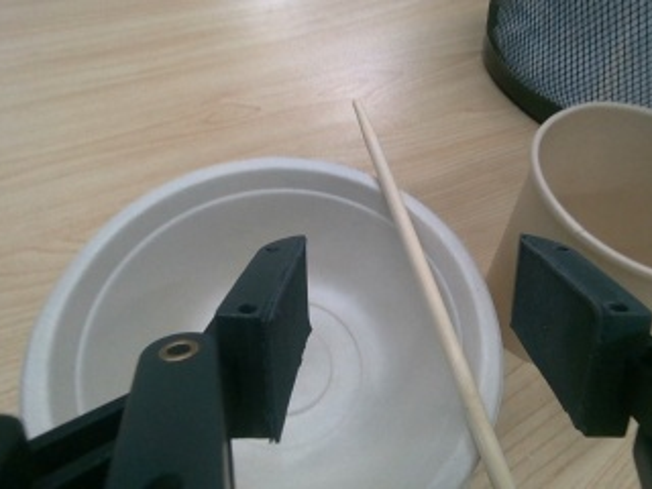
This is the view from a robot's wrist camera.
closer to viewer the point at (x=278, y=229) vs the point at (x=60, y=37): point at (x=278, y=229)
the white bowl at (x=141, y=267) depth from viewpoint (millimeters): 160
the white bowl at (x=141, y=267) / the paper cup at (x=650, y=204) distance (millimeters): 188
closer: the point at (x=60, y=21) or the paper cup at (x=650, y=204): paper cup at (x=650, y=204)
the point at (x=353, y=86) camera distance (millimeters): 284
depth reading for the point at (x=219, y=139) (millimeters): 249
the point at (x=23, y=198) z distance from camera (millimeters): 219
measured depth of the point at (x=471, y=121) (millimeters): 270
